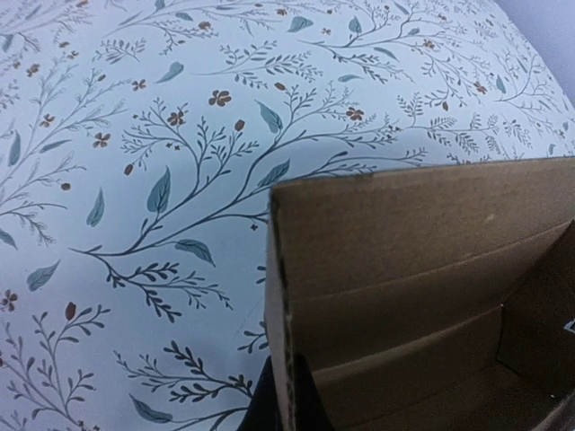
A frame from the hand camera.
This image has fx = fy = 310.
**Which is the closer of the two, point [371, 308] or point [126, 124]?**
point [371, 308]

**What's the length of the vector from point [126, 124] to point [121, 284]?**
4.5 inches

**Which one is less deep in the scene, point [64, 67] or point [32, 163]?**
point [32, 163]

